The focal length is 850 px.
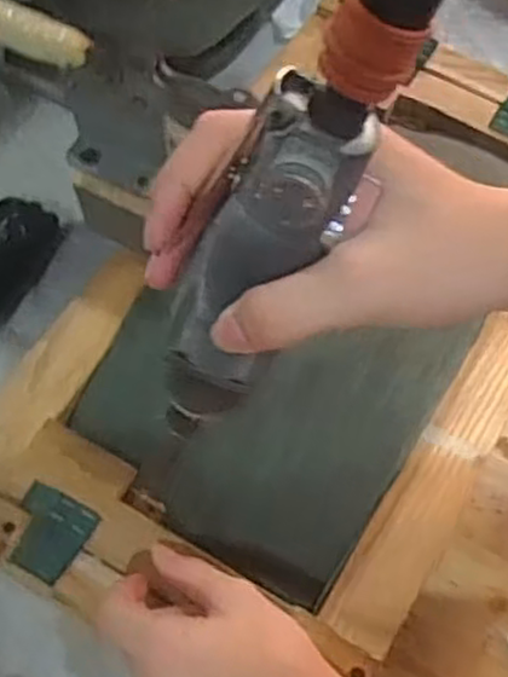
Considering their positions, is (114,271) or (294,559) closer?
(294,559)

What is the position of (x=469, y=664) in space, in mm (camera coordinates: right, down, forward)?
(135, 205, 523)

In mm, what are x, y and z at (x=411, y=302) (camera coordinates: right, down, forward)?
(57, -13, 307)

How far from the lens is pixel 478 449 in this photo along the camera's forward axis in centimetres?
54.1

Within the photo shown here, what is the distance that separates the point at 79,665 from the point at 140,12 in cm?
48.1

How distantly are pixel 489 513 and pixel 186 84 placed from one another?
1.097 feet

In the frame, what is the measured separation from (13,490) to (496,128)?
434 millimetres

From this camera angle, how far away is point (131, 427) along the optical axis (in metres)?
0.533

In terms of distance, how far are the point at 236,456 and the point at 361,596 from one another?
11.1cm

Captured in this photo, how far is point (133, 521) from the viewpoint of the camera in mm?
511

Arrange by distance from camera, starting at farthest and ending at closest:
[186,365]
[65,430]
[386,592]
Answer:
[65,430] > [386,592] > [186,365]

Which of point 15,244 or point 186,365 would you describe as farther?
point 15,244

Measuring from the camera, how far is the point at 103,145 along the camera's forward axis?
56.6 centimetres

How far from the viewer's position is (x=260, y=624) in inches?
17.30

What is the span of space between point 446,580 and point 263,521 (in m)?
0.134

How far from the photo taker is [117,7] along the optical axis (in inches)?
26.38

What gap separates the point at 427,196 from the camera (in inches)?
12.21

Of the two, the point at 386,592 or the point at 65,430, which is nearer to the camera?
the point at 386,592

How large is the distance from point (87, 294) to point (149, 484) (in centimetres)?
14.1

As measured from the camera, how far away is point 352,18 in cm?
24.6

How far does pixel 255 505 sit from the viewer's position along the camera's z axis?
20.07 inches

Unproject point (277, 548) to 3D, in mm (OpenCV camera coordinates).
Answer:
(14, 125, 500)

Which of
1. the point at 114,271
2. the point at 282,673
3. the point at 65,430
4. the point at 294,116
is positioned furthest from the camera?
the point at 114,271
